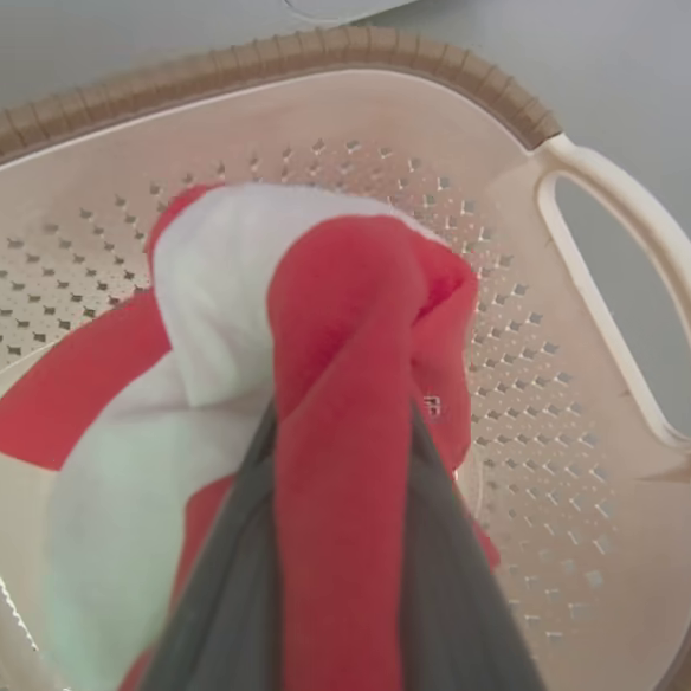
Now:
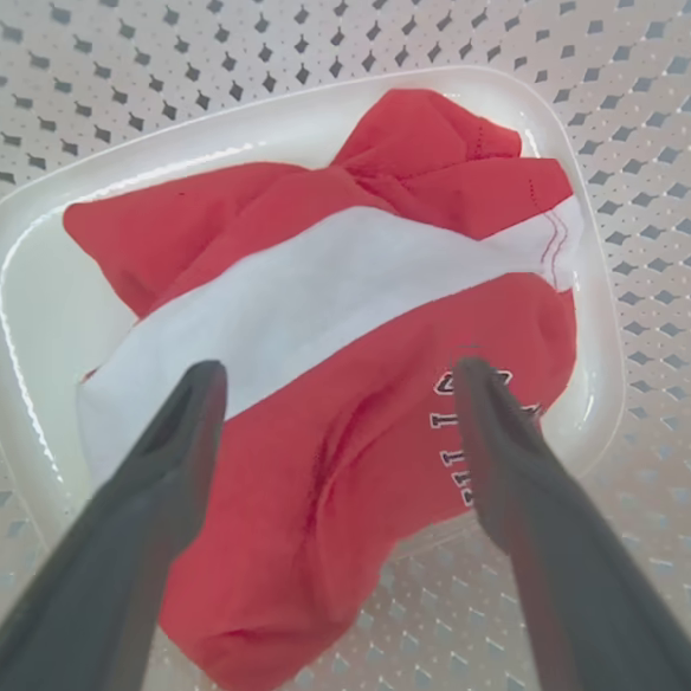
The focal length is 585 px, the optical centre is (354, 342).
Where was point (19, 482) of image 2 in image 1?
out of view
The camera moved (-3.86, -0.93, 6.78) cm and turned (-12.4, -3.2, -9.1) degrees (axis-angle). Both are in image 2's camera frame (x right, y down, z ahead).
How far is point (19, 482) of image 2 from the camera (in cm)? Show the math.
Match in image 1: out of view, so can't triangulate
Depth ≈ 22.1 cm
